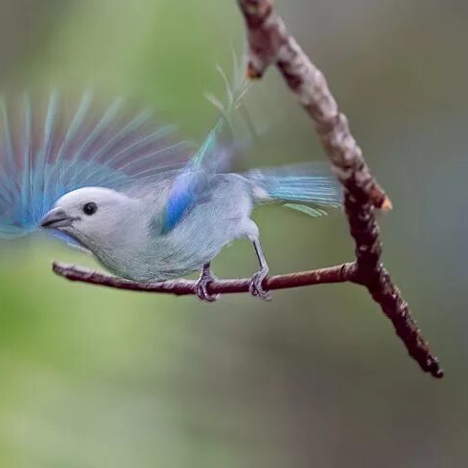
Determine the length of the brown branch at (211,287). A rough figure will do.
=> Roughly 15 cm.
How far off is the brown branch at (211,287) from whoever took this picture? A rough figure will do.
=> Roughly 64 cm.
